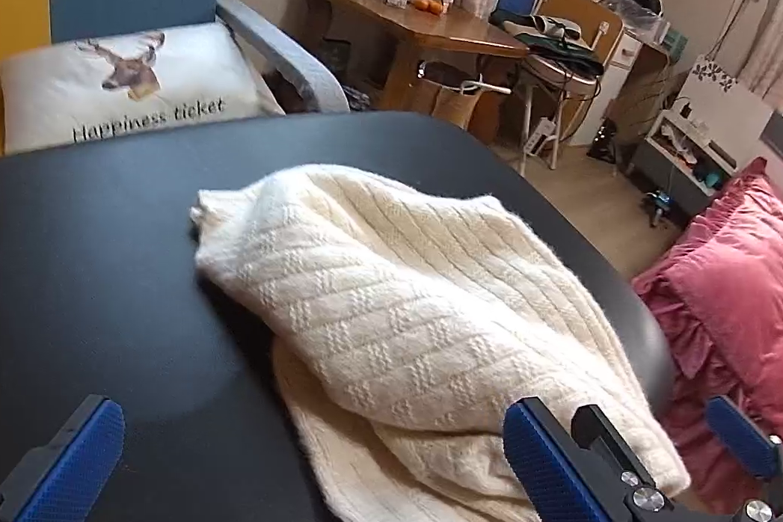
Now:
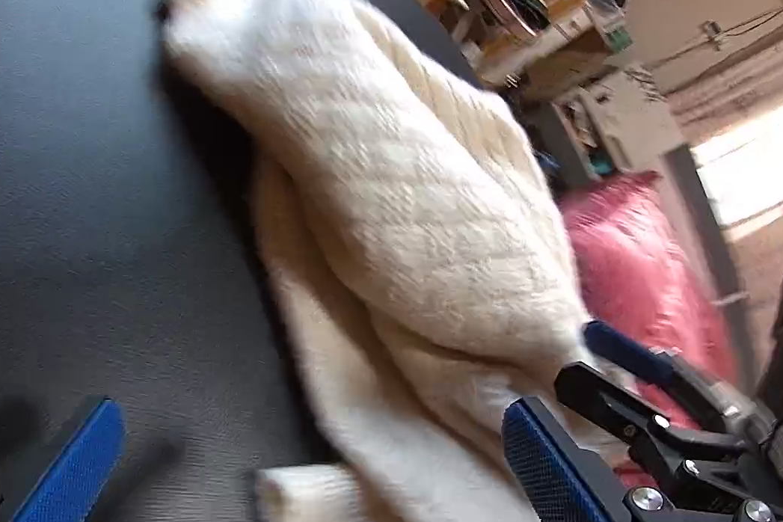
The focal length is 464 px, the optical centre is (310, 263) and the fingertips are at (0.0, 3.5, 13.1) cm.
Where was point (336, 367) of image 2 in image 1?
[338, 461]
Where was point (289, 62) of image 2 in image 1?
[256, 257]
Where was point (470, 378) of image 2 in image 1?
[445, 451]
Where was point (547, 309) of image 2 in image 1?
[496, 379]
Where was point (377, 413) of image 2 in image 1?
[375, 490]
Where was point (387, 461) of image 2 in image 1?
out of view
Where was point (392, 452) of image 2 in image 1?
[380, 515]
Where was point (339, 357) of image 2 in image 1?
[342, 453]
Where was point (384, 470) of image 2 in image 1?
out of view
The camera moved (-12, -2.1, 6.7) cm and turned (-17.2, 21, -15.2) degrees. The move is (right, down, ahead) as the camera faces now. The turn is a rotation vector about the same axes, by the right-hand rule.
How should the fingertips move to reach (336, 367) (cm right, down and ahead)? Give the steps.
In image 1: (338, 461)
Lens distortion: small
Without the rotation = (338, 461) rotated by (17.2, -21, 15.2) degrees = (134, 296)
Disparity in x = 134 - 336 = -202 px
Pixels from centre = 134 - 310 = -176 px
Depth = (focal length × move right - pixels from centre × move ahead) / disparity = (464 × (-12) - (-176) × 6.7) / (-202) = (-5568 - (-1179.2)) / (-202) = -4388.8 / (-202) = 21.7 cm
Right of the camera = (x - centre x) × depth / focal length = (336 - 310) × 21.7 / 464 = 1.2 cm
Down from the camera = (y - centre y) × depth / focal length = (367 - 263) × 21.7 / 464 = 4.9 cm
Offset = (right, down, depth) - fingertips = (1.2, 4.9, 21.7) - (0.0, 3.5, 13.1) = (1.2, 1.4, 8.6) cm
Between the fingers? no
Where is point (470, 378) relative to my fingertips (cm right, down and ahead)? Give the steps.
In image 1: (445, 451)
Lens distortion: large, but it has little effect on this depth
Without the rotation = (445, 451) rotated by (17.2, -21, 15.2) degrees = (237, 304)
Disparity in x = 237 - 470 = -233 px
Pixels from centre = 237 - 310 = -73 px
Depth = (focal length × move right - pixels from centre × move ahead) / disparity = (464 × (-12) - (-73) × 6.7) / (-233) = (-5568 - (-489.1)) / (-233) = -5078.9 / (-233) = 21.8 cm
Right of the camera ≈ 8.0 cm
Down from the camera ≈ 5.8 cm
Offset = (right, down, depth) - fingertips = (8.0, 5.8, 21.8) - (0.0, 3.5, 13.1) = (8.0, 2.3, 8.7) cm
Between the fingers? no
